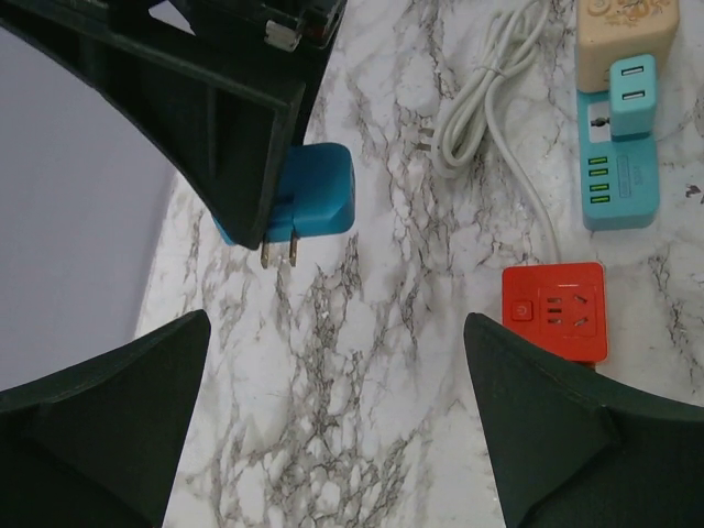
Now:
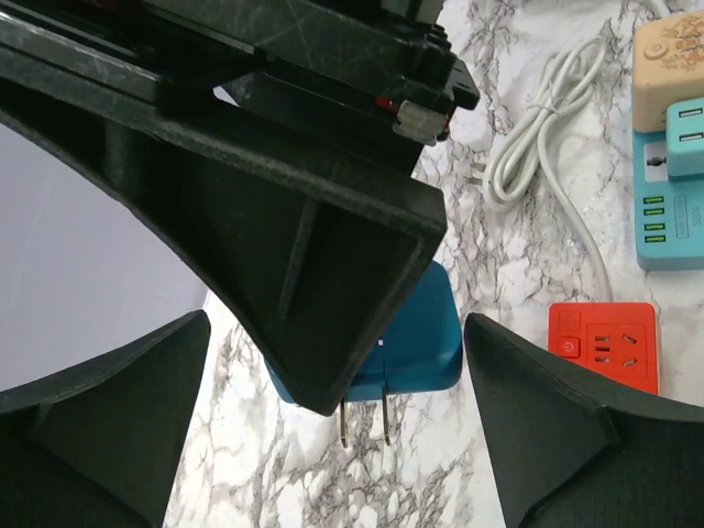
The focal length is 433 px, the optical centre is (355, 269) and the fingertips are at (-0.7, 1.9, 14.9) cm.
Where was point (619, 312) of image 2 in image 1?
[570, 274]
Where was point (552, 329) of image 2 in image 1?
[506, 294]
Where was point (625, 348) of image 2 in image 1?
[576, 308]
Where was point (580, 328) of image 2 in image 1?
[532, 291]
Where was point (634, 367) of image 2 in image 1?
[584, 327]
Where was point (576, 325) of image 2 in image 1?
[529, 288]
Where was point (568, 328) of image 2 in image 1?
[521, 292]
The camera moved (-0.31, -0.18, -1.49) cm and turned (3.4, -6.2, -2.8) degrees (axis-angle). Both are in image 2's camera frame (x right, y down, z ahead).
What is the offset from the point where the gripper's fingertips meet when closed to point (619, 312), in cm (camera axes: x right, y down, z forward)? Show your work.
In image 1: (570, 274)
Lens distortion: small, but the shift is too small to rely on once the turn is undone
Depth ≈ 26.1 cm
Right of the camera ≈ 16.1 cm
Down from the camera ≈ 2.7 cm
From the fingertips = (right, down, depth) - fingertips = (16.1, 2.7, 26.1) - (-0.7, 1.9, 14.9) = (16.8, 0.8, 11.2) cm
Is that point where the fingertips would close? no
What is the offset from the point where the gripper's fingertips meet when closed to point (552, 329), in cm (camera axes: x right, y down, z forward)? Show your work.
In image 1: (506, 294)
Lens distortion: small
Without the rotation = (506, 294) rotated by (-3.4, 6.2, 2.8) degrees = (560, 331)
Parallax in x = 560 - 552 = 8 px, too small to triangulate
Depth ≈ 28.1 cm
Right of the camera = (x - centre x) * depth / focal length = (552 - 355) * 28.1 / 433 = 12.8 cm
Down from the camera = (y - centre y) * depth / focal length = (329 - 269) * 28.1 / 433 = 3.9 cm
From the fingertips = (right, down, depth) - fingertips = (12.8, 3.9, 28.1) - (-0.7, 1.9, 14.9) = (13.5, 2.0, 13.2) cm
Is that point where the fingertips would close? no
